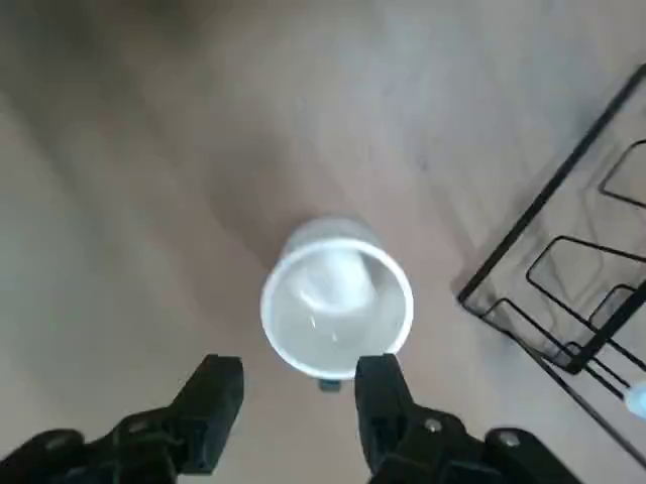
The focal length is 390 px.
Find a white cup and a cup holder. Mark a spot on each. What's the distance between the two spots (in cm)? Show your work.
White cup: at (335, 312), depth: about 32.2 cm
Cup holder: at (565, 292), depth: about 33.2 cm
Gap across the image: about 19.8 cm
Depth gap = 33.2 - 32.2 = 1.0 cm
Total distance = sqrt(gap across the image^2 + depth gap^2) = sqrt(19.8^2 + 1.0^2) = 19.8 cm
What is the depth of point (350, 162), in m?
0.30
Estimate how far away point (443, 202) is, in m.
0.31
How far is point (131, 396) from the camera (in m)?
0.36
